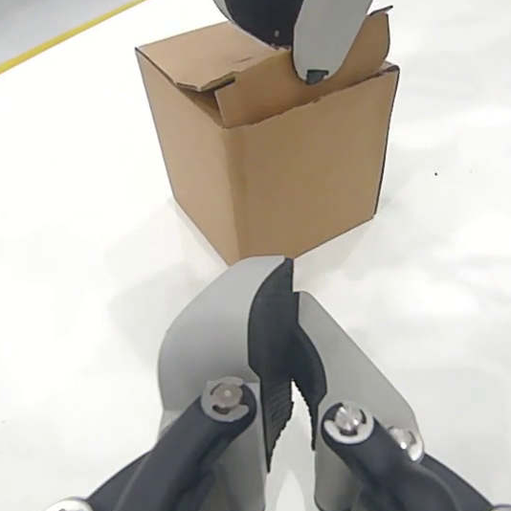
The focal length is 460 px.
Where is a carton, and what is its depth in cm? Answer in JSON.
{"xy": [274, 172], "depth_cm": 18.7}
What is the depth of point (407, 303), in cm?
21.4
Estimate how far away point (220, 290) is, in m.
0.11
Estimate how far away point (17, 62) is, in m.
1.73
